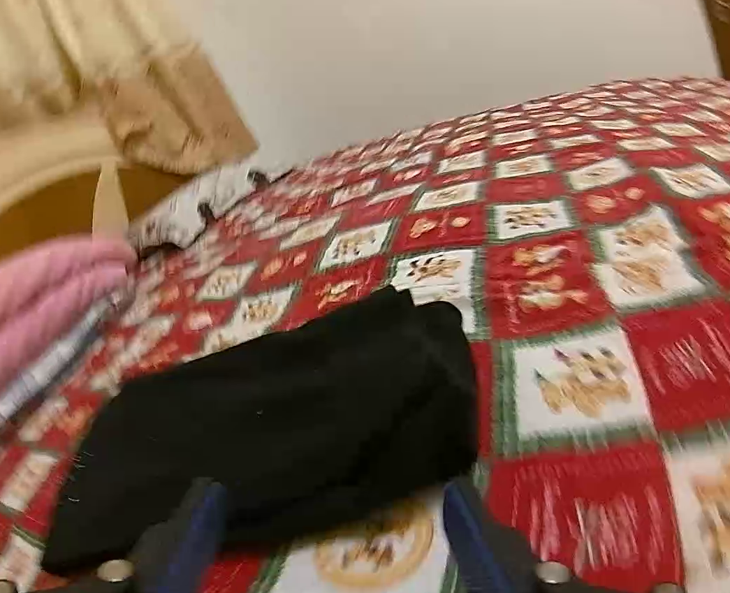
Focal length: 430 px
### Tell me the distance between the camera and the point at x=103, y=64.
1.16 m.

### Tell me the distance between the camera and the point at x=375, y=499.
0.16 m.

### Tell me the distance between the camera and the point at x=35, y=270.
0.55 m.

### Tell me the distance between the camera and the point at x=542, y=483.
0.16 m.

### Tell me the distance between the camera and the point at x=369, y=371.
0.19 m.

